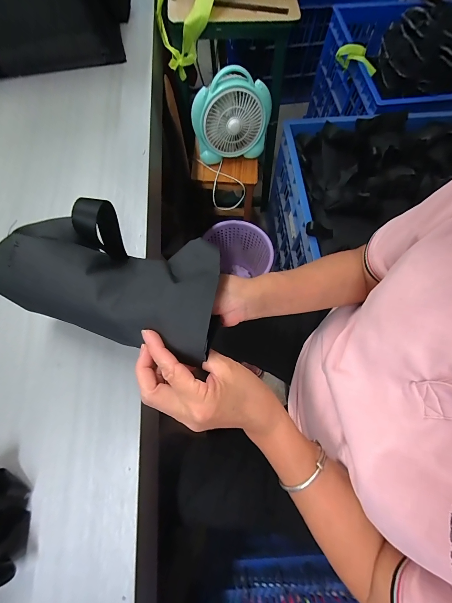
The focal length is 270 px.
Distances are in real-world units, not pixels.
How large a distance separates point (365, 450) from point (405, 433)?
0.127 ft

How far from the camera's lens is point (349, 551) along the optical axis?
10.61 inches

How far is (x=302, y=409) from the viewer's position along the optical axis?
416mm

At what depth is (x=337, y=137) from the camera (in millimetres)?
817

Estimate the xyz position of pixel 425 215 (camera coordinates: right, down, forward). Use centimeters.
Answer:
(19.8, -8.6, 27.0)

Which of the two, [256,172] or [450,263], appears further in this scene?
[256,172]

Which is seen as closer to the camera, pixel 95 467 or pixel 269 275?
pixel 269 275

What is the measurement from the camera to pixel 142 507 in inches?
18.04

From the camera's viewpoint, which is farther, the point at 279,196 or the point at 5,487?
the point at 279,196

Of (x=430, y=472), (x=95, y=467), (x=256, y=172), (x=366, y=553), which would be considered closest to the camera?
(x=430, y=472)

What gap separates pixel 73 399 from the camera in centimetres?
39.3

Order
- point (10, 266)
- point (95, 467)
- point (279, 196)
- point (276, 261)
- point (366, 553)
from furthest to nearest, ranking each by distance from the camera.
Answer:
point (276, 261) > point (279, 196) > point (95, 467) > point (10, 266) > point (366, 553)

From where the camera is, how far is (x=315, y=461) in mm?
279

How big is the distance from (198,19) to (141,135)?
37.5cm

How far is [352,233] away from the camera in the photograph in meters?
0.742

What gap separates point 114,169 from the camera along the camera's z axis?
544 millimetres

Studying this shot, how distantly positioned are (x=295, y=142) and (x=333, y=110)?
593mm

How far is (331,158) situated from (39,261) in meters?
0.852

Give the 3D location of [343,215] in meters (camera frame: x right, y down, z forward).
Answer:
(0.322, -0.236, 0.745)

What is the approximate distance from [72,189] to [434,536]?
2.209ft

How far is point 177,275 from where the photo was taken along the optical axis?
0.296 metres

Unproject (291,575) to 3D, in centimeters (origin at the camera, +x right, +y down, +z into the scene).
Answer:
(14.9, 62.9, 62.4)

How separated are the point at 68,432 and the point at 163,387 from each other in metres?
0.230
